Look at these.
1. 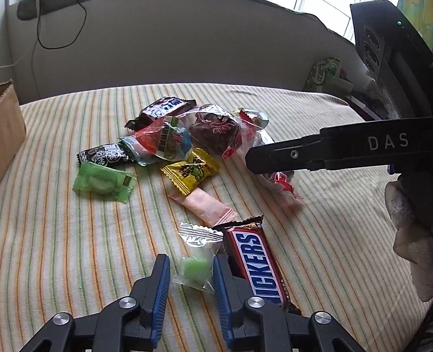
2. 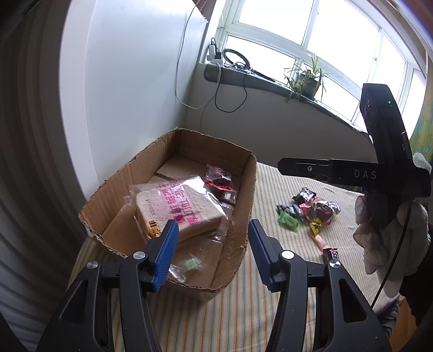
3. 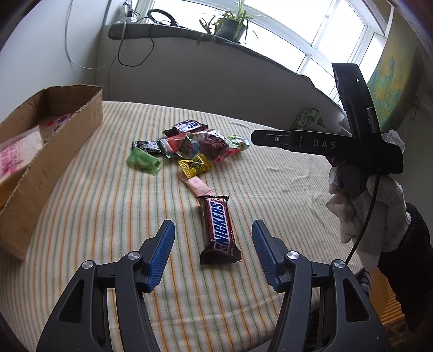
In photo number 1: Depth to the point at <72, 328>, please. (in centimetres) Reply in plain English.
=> Around 5 centimeters.
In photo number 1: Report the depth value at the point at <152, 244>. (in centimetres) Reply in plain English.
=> Estimated at 13 centimeters.
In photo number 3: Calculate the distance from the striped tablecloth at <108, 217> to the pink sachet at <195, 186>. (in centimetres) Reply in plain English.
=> About 11 centimeters apart.
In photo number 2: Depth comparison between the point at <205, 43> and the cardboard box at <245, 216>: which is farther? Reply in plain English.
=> It would be the point at <205, 43>.
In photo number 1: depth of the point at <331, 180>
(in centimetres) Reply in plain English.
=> Estimated at 22 centimeters.
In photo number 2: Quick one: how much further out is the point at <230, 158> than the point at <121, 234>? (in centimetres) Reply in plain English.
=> The gap is 14 centimeters.
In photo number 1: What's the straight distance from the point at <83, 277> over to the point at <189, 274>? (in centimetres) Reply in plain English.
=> I get 6 centimeters.
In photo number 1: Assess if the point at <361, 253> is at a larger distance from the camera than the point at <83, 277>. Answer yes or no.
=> yes
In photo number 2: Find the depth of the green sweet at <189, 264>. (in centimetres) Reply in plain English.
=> Somewhere near 18 centimeters.
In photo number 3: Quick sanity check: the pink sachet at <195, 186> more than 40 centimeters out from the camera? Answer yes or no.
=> no
